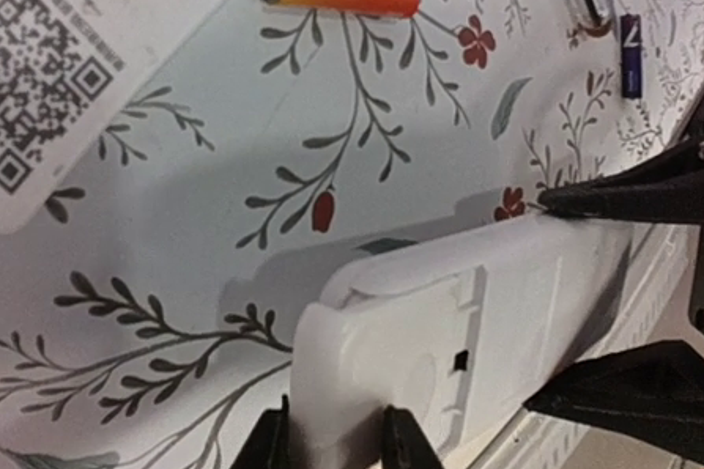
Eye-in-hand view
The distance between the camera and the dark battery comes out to 23.9 centimeters.
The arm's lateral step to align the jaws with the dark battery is 14.8 centimeters to the right.
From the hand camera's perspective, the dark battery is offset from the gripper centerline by 3.0 centimeters up.
